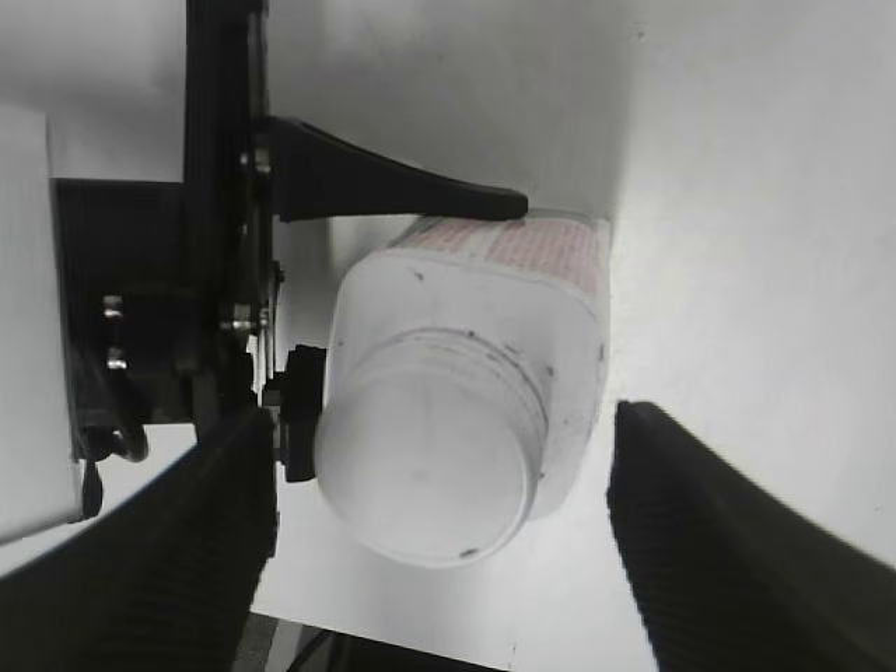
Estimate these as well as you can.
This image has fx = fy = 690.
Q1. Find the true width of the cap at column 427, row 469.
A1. Around 3.5 cm.

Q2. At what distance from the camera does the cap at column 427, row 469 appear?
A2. Around 10.6 cm.

